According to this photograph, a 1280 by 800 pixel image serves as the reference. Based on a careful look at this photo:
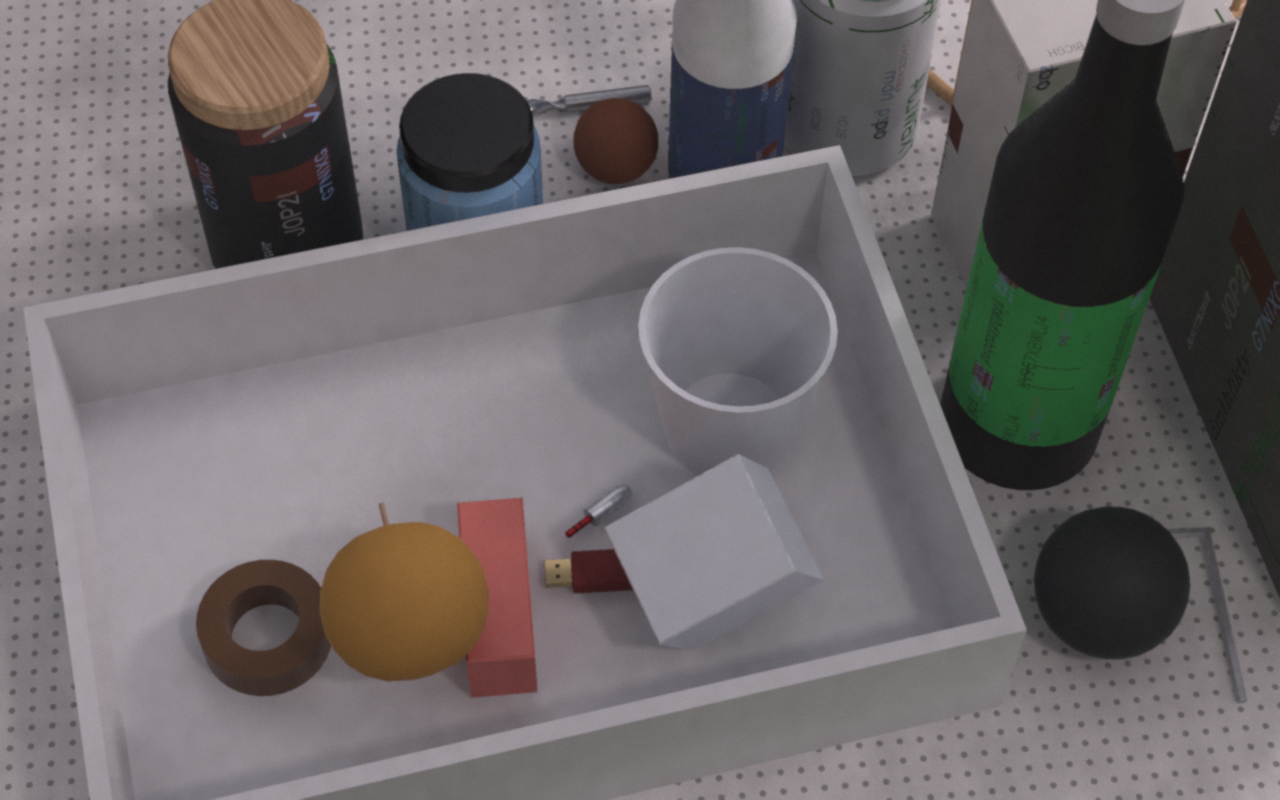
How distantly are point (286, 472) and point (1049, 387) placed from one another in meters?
0.35

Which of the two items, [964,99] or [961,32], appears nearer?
[964,99]

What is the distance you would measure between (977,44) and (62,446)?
437 mm

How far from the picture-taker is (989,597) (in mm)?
937

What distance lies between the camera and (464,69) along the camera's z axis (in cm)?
117.7

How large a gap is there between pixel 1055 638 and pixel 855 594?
0.09m

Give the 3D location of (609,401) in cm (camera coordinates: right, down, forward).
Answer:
(-1.4, 0.1, 106.5)

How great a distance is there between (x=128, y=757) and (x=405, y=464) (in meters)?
0.18

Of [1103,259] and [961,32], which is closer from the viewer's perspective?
[1103,259]

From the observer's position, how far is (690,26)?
40.04 inches

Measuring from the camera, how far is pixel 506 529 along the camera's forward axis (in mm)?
986

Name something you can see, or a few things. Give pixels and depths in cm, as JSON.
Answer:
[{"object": "jar", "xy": [263, 130], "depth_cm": 98.8}, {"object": "box", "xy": [713, 554], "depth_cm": 94.5}]

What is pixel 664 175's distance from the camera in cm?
114.1

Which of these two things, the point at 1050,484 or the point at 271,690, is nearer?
the point at 271,690

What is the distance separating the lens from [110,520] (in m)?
1.03

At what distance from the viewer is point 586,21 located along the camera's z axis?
1195 mm

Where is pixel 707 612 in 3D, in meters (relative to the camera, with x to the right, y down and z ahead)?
(0.028, 0.089, 0.942)

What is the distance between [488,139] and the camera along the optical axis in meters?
1.02
